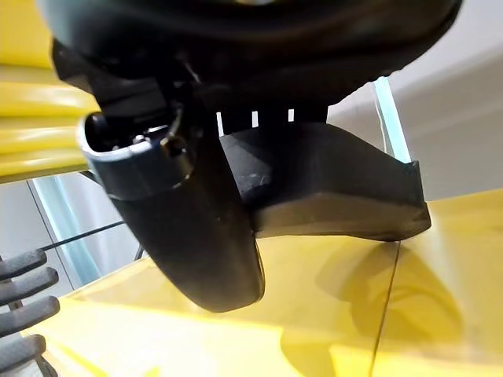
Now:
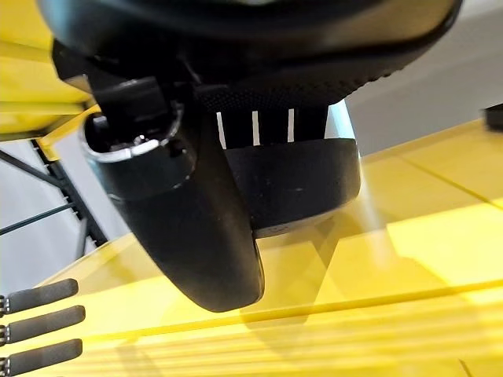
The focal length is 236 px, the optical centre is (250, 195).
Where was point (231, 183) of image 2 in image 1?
on the gripper
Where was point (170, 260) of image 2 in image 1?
on the gripper
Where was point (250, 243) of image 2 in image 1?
on the gripper
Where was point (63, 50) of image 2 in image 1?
on the gripper
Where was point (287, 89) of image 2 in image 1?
on the gripper
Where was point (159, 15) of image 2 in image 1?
on the gripper
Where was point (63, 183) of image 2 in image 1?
hidden
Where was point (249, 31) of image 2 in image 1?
on the gripper
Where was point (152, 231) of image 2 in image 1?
on the gripper
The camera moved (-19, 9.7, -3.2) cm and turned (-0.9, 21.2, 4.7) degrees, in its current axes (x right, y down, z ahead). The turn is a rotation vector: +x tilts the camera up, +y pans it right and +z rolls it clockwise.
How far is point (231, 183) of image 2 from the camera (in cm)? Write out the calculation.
In image 1: it moves with the camera, so can't triangulate
Estimated depth ≈ 6.9 cm
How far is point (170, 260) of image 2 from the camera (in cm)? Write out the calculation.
In image 1: it moves with the camera, so can't triangulate
Estimated depth ≈ 6.8 cm
